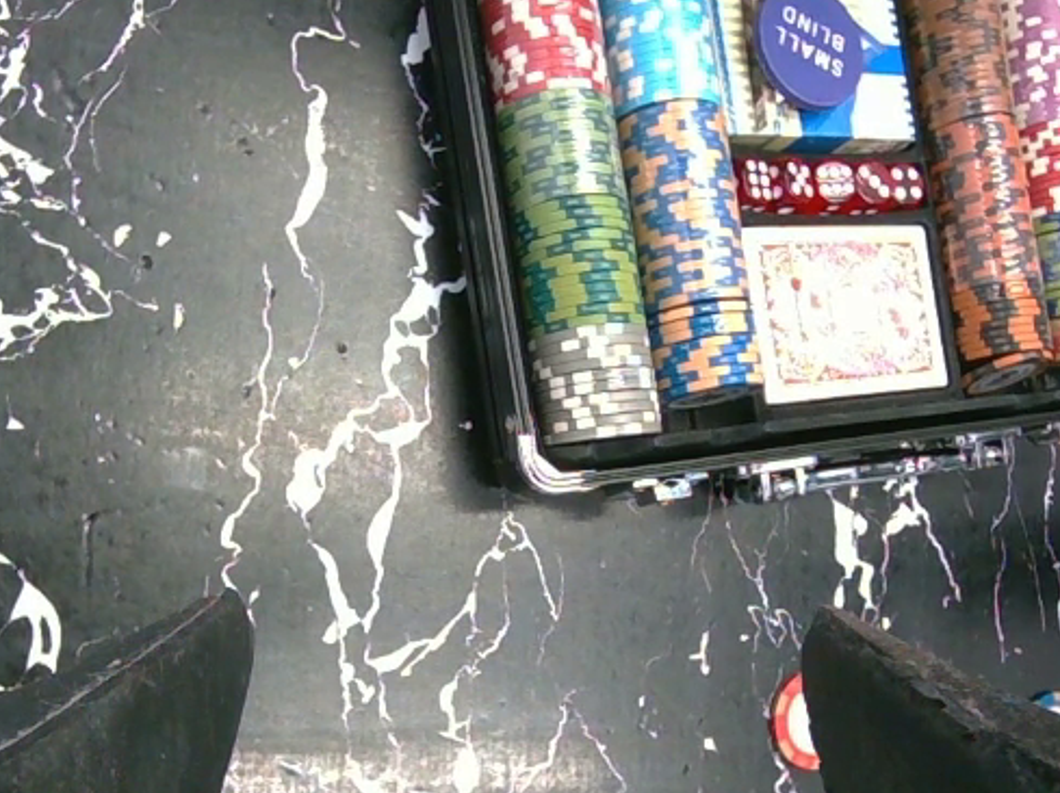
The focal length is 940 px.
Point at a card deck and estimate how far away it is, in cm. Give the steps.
Position in the image: (848, 310)
Edges: (835, 227), (856, 394)
Size in the image = sqrt((856 - 835)^2 + (394 - 227)^2) = 168 px
Actual size ≈ 6.5 cm
Distance = focal length * actual size / size in the image = 940 * 6.5 / 168 = 36.4 cm
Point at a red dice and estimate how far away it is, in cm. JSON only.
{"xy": [826, 185], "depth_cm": 35.2}
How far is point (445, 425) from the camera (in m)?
0.319
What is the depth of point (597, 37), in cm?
29.9
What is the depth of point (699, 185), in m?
0.305
